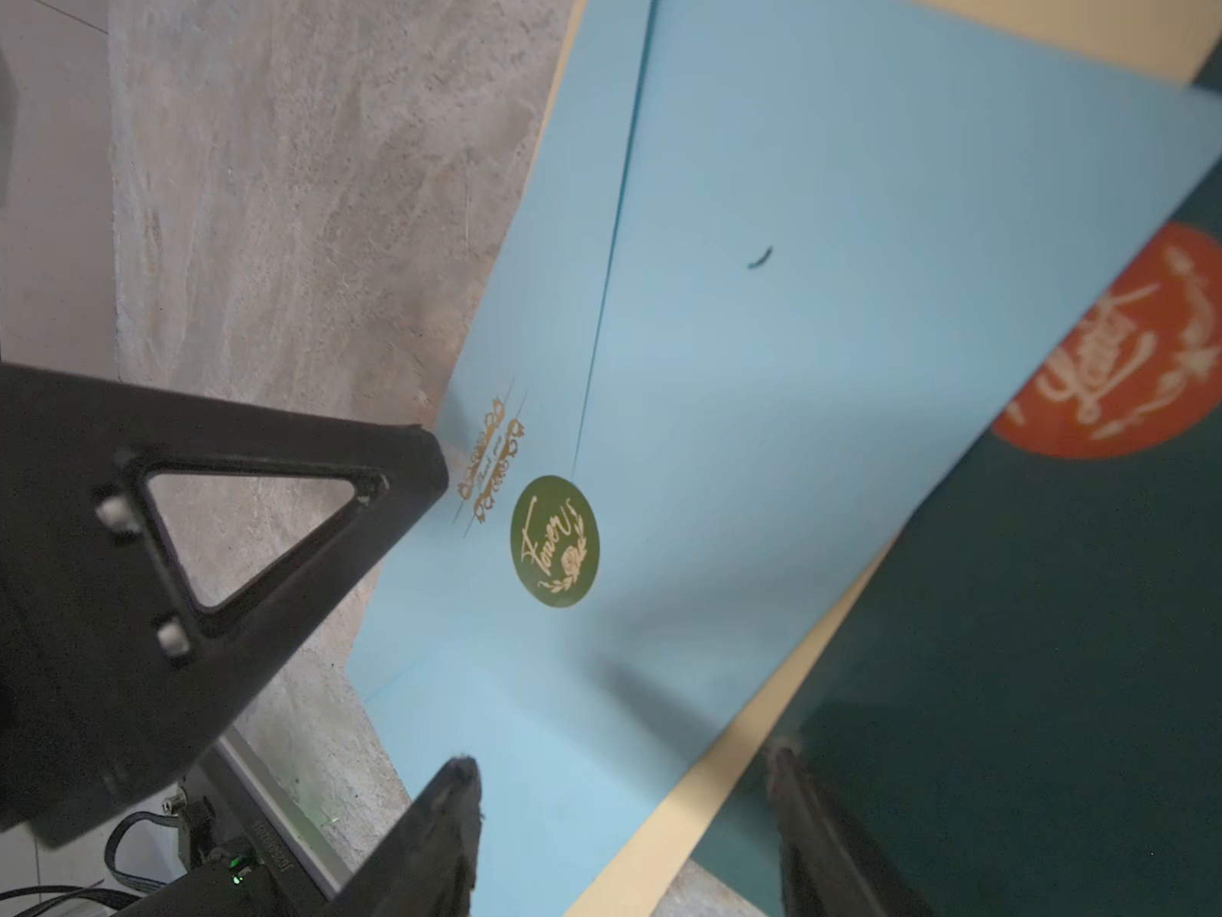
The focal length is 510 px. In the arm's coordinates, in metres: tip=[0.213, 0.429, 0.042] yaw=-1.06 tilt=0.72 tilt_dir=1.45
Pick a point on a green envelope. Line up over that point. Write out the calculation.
Green envelope: at (1100, 674)
Where the gripper would land: (690, 720)
Offset right in the picture ~ 0.068 m
Offset up in the picture ~ 0.026 m
Picture right, in the arm's axes = (cos(yaw), sin(yaw)) = (cos(-1.06), sin(-1.06)) = (0.489, -0.872)
Picture up, in the arm's axes = (-sin(yaw), cos(yaw)) = (0.872, 0.489)
Move = offset right * picture right + offset up * picture up = 0.068 * (0.489, -0.872) + 0.026 * (0.872, 0.489) = (0.056, -0.047) m
Goal = tip + move = (0.213, 0.429) + (0.056, -0.047) = (0.269, 0.382) m
Length of the move = sqrt(0.056**2 + (-0.047)**2) = 0.073 m
Lined up before moving (within 0.02 m)? 0.073 >= 0.02, so no
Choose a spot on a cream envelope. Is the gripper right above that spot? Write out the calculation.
Cream envelope: at (671, 827)
Where the gripper would land: (690, 720)
Offset right in the picture ~ -0.005 m
Offset up in the picture ~ -0.026 m
Picture right, in the arm's axes = (cos(yaw), sin(yaw)) = (cos(-1.06), sin(-1.06)) = (0.489, -0.872)
Picture up, in the arm's axes = (-sin(yaw), cos(yaw)) = (0.872, 0.489)
Move = offset right * picture right + offset up * picture up = -0.005 * (0.489, -0.872) + (-0.026) * (0.872, 0.489) = (-0.025, -0.008) m
Goal = tip + move = (0.213, 0.429) + (-0.025, -0.008) = (0.188, 0.421) m
Length of the move = sqrt((-0.025)**2 + (-0.008)**2) = 0.026 m
Lined up (within 0.02 m)? 0.026 >= 0.02, so no
